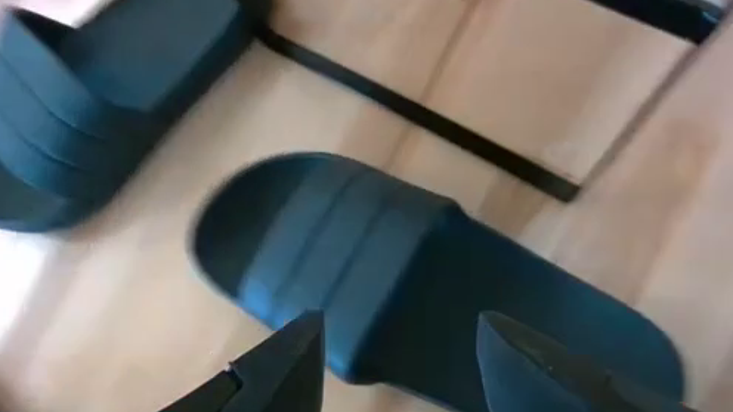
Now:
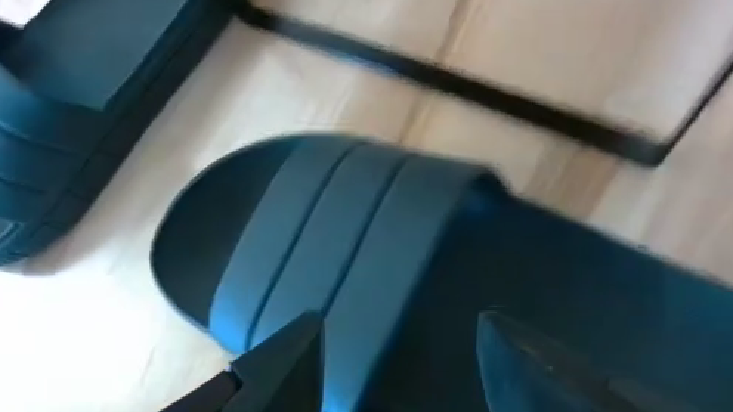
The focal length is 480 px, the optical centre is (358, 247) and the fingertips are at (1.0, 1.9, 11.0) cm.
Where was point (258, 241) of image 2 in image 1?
[281, 239]
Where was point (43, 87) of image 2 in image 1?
[95, 87]
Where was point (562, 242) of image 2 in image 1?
[502, 258]
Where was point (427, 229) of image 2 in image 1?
[408, 241]
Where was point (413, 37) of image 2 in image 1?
[404, 78]
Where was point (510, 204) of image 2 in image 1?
[468, 226]
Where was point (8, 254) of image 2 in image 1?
[53, 223]
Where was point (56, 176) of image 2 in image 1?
[102, 163]
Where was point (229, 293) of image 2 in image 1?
[257, 273]
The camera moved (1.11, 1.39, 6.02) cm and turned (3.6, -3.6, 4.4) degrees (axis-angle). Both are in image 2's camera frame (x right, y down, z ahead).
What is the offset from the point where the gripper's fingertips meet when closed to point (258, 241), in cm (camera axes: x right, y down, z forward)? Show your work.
Same point in image 1: (281, 239)
Lens distortion: small
Corrected for the turn = (281, 239) rotated by (-3.6, 3.6, -4.4) degrees = (312, 274)
Parallax in x = 312 − 258 = 54 px
Pixels from centre = 312 − 358 = -46 px
Depth = (focal length × move right − pixels from centre × move ahead) ÷ parallax = (480 × 1.11 − (-46) × 6.02) ÷ 54 = (532.8 − (-276.92)) ÷ 54 = 809.72 ÷ 54 = 15.0 cm
Right of the camera = (x − centre x) × depth ÷ focal length = (258 − 358) × 15.0 ÷ 480 = -3.1 cm
Down from the camera = (y − centre y) × depth ÷ focal length = (241 − 247) × 15.0 ÷ 480 = -0.2 cm
From the fingertips = (right, down, depth) − fingertips = (-3.1, -0.2, 15.0) − (1.0, 1.9, 11.0) = (-4.1, -2.1, 4.0) cm
Is that point where the fingertips would close? no
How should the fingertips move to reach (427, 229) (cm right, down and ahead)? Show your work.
Same point in image 1: (408, 241)
Lens distortion: small
Corrected for the turn = (408, 241) rotated by (-3.6, 3.6, -4.4) degrees = (439, 266)
Parallax in y = 266 − 229 = 37 px
Pixels from centre = 266 − 247 = 19 px
Depth = (focal length × move down − pixels from centre × move ahead) ÷ parallax = (480 × 1.39 − 19 × 6.02) ÷ 37 = (667.2 − 114.38) ÷ 37 = 552.82 ÷ 37 = 14.9 cm
Right of the camera = (x − centre x) × depth ÷ focal length = (427 − 358) × 14.9 ÷ 480 = 2.1 cm
Down from the camera = (y − centre y) × depth ÷ focal length = (229 − 247) × 14.9 ÷ 480 = -0.6 cm
From the fingertips = (right, down, depth) − fingertips = (2.1, -0.6, 14.9) − (1.0, 1.9, 11.0) = (1.1, -2.5, 3.9) cm
Is that point where the fingertips would close? no
